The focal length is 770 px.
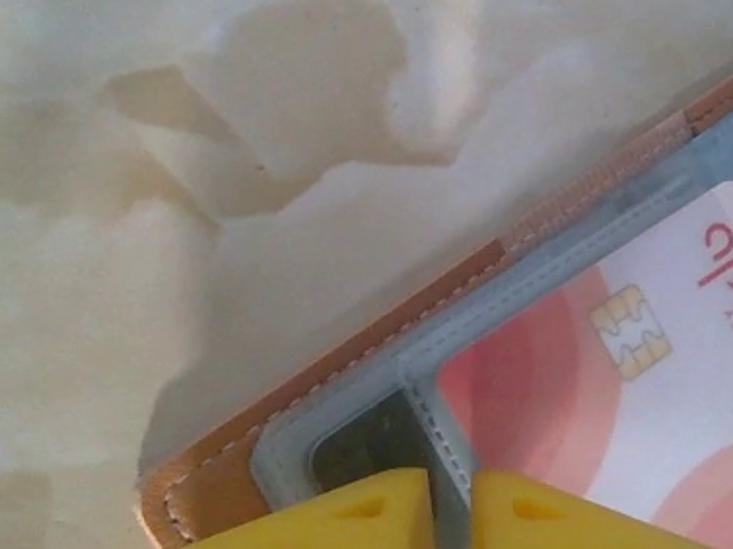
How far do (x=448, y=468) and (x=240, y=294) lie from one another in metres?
0.03

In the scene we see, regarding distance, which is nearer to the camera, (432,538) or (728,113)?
(432,538)

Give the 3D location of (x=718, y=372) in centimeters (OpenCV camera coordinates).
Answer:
(5.0, 1.4, 10.6)

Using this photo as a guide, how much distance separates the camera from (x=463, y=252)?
110mm

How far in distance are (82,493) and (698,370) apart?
0.265 ft

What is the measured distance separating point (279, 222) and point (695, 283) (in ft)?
0.19

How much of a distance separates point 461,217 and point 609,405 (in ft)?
0.11

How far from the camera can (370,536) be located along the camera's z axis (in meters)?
0.07

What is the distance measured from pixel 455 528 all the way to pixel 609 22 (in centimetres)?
8.2

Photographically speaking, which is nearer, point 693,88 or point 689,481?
point 689,481

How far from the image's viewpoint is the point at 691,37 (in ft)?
0.42

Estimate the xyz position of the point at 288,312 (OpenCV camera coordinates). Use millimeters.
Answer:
(-10, 5, 100)

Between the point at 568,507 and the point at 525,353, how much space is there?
0.081 ft

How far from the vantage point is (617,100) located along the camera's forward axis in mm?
122

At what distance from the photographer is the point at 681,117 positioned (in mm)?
127

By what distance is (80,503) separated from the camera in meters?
0.09

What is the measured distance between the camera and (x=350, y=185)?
4.07 inches

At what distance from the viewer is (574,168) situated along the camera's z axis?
11.8 cm

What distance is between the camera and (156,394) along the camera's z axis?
0.09m

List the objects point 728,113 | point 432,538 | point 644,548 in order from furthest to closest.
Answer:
point 728,113 > point 432,538 > point 644,548

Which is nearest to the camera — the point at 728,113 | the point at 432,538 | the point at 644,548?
the point at 644,548

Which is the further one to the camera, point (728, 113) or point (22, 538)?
point (728, 113)

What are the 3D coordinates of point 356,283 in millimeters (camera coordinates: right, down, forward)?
(-1, 1, 103)
